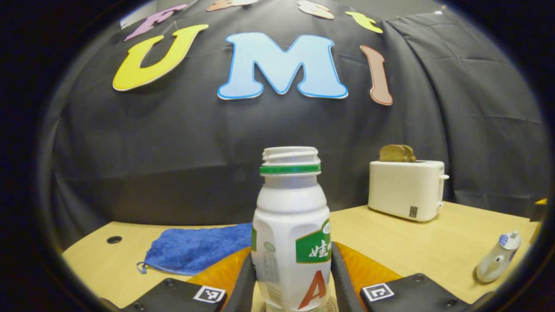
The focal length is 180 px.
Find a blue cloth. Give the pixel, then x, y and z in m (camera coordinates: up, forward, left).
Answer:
(193,249), at (-0.177, 0.235, 0.153)

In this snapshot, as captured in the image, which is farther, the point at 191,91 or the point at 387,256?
the point at 191,91

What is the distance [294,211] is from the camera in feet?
0.294

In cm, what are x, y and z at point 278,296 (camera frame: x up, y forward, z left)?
(-11.0, 8.3, 0.3)

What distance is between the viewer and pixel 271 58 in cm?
43.8

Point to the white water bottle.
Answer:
[290,243]

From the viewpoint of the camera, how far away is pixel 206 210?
414 mm

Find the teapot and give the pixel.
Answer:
(495,255)

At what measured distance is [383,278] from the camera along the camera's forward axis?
0.194 ft

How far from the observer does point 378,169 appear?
446mm

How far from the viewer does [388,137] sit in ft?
1.740

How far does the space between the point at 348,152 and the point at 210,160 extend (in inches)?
15.23

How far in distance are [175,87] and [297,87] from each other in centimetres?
34.4

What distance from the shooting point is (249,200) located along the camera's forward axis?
1.426 ft

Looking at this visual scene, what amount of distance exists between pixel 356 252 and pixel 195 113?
1.482 feet

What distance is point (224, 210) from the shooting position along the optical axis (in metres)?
0.423

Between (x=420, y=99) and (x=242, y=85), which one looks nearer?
(x=242, y=85)

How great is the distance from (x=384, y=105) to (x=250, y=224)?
620mm

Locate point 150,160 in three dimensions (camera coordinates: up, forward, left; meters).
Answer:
(-0.002, 0.377, 0.342)
